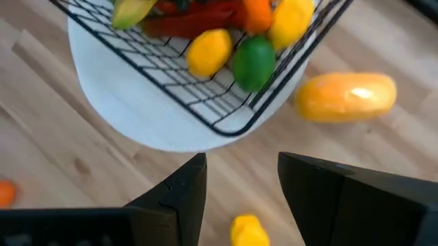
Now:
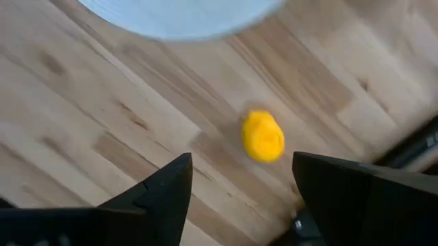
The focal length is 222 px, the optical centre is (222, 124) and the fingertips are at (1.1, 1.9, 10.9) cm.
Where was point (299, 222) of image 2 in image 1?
out of view
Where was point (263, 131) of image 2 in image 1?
[247, 237]
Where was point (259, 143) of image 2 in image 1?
[243, 243]
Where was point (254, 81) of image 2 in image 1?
[243, 187]
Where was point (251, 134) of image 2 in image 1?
[236, 237]
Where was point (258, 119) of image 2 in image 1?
[242, 225]
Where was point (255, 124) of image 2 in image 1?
[240, 229]
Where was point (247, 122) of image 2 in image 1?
[233, 226]
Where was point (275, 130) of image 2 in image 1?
[258, 235]
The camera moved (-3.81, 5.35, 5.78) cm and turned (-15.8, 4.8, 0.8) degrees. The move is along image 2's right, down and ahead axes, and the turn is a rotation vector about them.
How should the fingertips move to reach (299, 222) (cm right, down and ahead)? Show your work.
In image 1: out of view, so can't triangulate
Depth by eye ≈ 32.4 cm
Right of the camera ≈ 11.3 cm
Down from the camera ≈ 14.5 cm
From the fingertips = (right, down, depth) − fingertips = (11.3, 14.5, 32.4) − (1.1, 1.9, 10.9) = (10.2, 12.6, 21.5) cm
Between the fingers? no
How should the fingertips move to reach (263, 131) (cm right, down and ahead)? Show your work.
In image 1: (247, 237)
Lens distortion: small
With the camera's turn undone = (247, 237) rotated by (15.8, -4.8, -0.8) degrees = (228, 167)
Shift in y = 167 − 131 = 36 px
Pixels from centre = 167 − 124 = 43 px
Depth = (focal length × move down − pixels from centre × move ahead) / shift = (222 × 5.35 − 43 × 5.78) / 36 = (1187.7 − 248.54) / 36 = 939.16 / 36 = 26.1 cm
Right of the camera = (x − centre x) × depth / focal length = (263 − 222) × 26.1 / 222 = 4.8 cm
Down from the camera = (y − centre y) × depth / focal length = (131 − 124) × 26.1 / 222 = 0.8 cm
From the fingertips = (right, down, depth) − fingertips = (4.8, 0.8, 26.1) − (1.1, 1.9, 10.9) = (3.7, -1.1, 15.2) cm
Between the fingers? no
